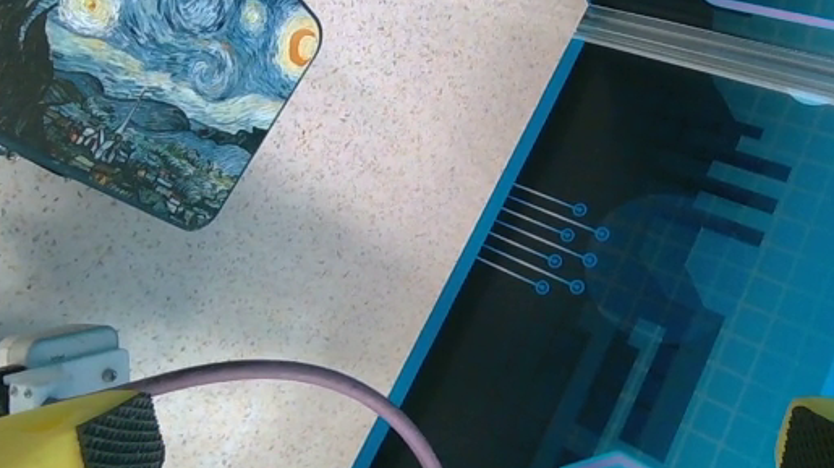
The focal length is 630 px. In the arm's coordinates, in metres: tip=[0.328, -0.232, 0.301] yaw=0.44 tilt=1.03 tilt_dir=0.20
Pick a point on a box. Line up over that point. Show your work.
Box: pixel (117, 17)
Spot straight below the gripper: left of the picture
Gap right in the picture ≈ 0.080 m
Gap up in the picture ≈ -0.012 m
Picture right, in the arm's axes = (cos(yaw), sin(yaw)) = (cos(0.44), sin(0.44)) = (0.905, 0.426)
Picture up, in the arm's axes = (-sin(yaw), cos(yaw)) = (-0.426, 0.905)
Move = gap right × picture right + gap up × picture up = 0.080 × (0.905, 0.426) + (-0.012) × (-0.426, 0.905) = (0.078, 0.023) m
New position = tip + move = (0.328, -0.232) + (0.078, 0.023) = (0.406, -0.209) m
Distance to move = √(0.078² + 0.023²) = 0.081 m
Lined up already (within 0.02 m)? 0.081 ≥ 0.02, so no
